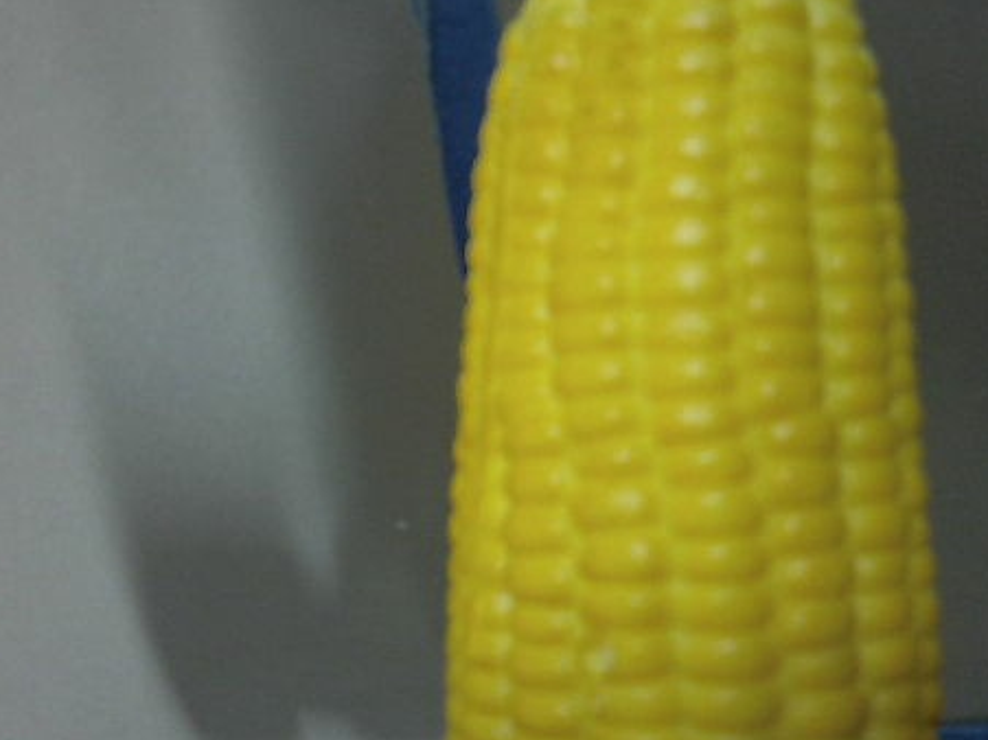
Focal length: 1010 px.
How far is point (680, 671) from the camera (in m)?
0.09
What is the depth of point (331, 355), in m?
0.14
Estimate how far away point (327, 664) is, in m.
0.15
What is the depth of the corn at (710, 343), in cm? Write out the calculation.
Real size ≈ 4.3 cm
Edge pixels: (465, 343), (912, 343)
Apparent size = 912 - 465 = 447 px
Depth = focal length · real size / apparent size = 1010 · 4.3 / 447 = 9.7 cm
